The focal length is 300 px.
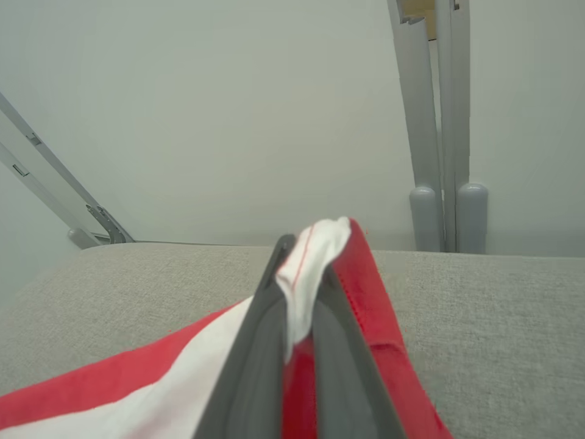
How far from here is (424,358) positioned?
17.3cm

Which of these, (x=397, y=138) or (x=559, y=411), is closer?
(x=559, y=411)

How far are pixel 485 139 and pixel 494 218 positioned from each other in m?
0.136

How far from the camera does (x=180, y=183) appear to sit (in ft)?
2.189

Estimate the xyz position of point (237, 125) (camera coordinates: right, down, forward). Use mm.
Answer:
(-93, -160, 508)

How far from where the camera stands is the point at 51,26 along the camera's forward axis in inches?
19.68

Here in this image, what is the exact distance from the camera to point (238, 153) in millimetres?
550

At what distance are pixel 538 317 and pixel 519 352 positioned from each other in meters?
0.027

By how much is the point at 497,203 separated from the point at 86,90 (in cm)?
75.5

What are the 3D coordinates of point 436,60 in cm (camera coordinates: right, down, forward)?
(16.7, -18.4, 34.7)

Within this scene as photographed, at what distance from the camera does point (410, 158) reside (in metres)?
0.442

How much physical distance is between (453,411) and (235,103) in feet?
1.534

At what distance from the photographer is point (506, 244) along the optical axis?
1.573ft

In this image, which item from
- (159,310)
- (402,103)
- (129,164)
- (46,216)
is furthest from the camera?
(46,216)

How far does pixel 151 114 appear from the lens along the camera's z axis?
0.560 meters

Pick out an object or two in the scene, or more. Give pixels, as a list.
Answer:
- garment (319,250)

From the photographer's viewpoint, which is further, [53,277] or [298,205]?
[298,205]

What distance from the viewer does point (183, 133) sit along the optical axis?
56.4cm
